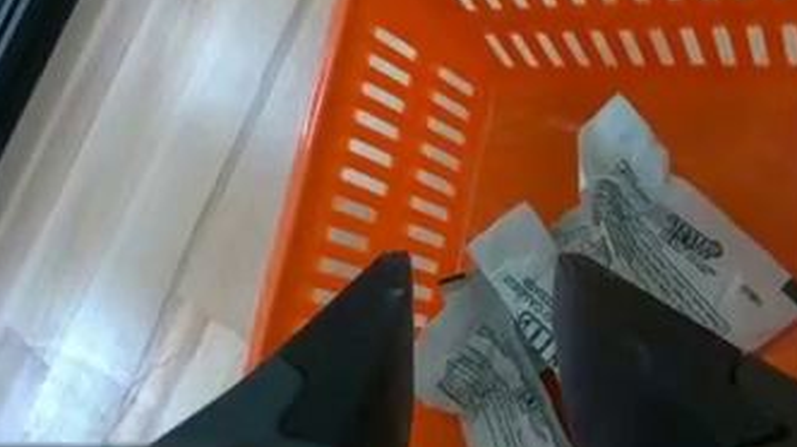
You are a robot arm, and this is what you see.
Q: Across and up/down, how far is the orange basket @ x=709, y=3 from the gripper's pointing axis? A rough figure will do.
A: It's 5 cm right and 3 cm up in the gripper's frame.
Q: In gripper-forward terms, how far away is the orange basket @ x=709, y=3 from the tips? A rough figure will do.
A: About 6 cm.
